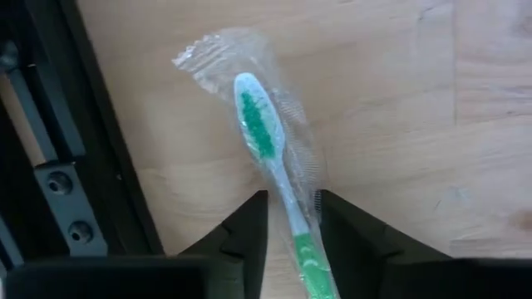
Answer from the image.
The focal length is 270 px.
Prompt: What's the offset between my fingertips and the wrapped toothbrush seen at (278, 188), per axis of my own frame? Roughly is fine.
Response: Looks like 1 cm to the left, 1 cm up and 1 cm back.

